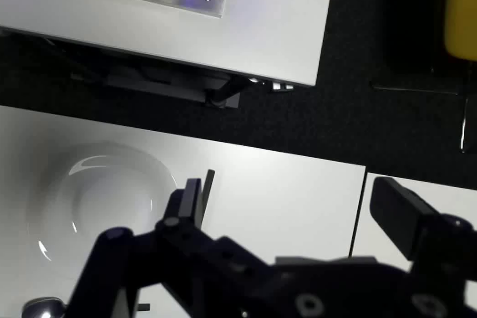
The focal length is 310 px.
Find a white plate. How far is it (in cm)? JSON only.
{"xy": [107, 185], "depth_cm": 49.6}
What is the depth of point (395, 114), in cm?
143.0
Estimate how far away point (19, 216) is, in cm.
48.2
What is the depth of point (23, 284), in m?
0.489
